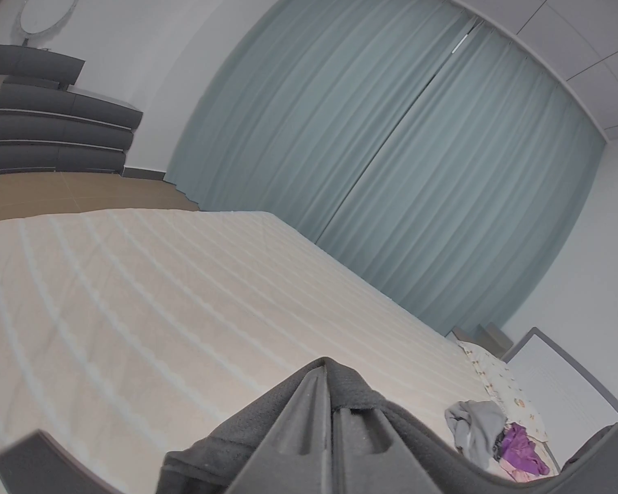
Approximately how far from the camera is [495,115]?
1.06 meters

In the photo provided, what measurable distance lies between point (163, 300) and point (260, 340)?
7.71 inches

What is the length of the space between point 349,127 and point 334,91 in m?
0.32

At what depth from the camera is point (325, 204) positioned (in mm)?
1495

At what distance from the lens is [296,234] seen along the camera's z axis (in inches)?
47.63

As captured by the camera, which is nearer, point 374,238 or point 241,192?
point 374,238

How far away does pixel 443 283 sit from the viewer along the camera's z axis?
1.35 m

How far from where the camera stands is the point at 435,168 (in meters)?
1.25

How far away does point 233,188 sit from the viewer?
5.510 feet

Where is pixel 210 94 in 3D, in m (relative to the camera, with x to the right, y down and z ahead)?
(-0.912, -1.389, 1.620)

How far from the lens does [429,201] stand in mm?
1301

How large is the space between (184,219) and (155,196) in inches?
49.17

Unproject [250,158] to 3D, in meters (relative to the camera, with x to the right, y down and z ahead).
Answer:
(-0.465, -0.697, 1.602)

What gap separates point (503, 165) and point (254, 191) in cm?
189.5

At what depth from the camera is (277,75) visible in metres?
1.44

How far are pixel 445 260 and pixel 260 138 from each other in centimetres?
167.1

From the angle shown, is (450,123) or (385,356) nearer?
(385,356)

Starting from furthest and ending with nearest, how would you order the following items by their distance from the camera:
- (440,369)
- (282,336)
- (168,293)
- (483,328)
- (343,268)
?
(483,328)
(343,268)
(440,369)
(282,336)
(168,293)

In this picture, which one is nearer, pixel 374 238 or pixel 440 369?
pixel 440 369

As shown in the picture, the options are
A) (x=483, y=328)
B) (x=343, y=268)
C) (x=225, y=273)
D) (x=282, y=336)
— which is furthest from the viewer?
(x=483, y=328)

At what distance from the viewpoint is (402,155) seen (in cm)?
130.5

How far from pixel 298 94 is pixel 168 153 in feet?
4.30

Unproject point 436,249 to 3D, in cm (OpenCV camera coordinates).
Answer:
(89.6, 0.2, 133.0)
